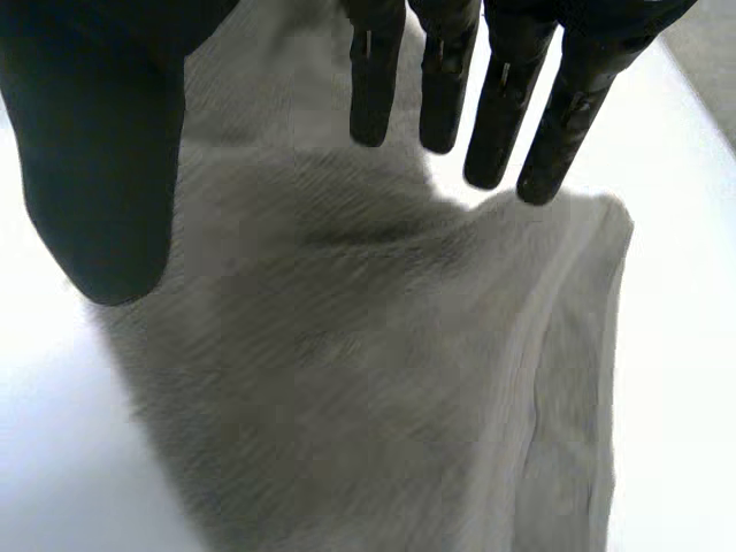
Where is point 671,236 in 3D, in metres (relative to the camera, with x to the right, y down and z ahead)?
(0.295, -0.035, 0.432)

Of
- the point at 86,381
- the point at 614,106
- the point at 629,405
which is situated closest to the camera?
the point at 86,381

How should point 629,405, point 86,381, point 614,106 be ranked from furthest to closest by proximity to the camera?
point 614,106
point 629,405
point 86,381

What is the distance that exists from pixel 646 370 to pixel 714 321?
0.430 ft

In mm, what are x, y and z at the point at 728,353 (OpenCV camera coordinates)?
(323, 72, 397)

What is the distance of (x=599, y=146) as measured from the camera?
17.18 inches

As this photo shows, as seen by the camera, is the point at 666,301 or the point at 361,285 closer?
the point at 361,285

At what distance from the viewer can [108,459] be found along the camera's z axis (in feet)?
0.565

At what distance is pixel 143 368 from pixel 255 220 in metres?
0.086

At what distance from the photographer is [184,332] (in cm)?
19.7

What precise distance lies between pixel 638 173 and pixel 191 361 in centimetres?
45.5

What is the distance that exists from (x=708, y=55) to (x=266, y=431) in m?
0.749

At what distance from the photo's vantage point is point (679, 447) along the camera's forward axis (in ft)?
1.057

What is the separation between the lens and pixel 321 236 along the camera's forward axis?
0.239 m

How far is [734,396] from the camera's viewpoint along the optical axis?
1.238 feet

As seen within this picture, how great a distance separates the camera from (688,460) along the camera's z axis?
32.2cm

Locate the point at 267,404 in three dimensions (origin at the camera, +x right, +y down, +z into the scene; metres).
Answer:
(-0.043, 0.059, 0.201)

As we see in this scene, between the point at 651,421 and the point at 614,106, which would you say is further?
the point at 614,106

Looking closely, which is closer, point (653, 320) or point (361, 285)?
point (361, 285)

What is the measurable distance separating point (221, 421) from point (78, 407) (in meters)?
0.054

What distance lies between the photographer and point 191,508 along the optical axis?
17.8 cm

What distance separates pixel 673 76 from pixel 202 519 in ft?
2.459

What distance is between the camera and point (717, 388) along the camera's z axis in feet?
1.218
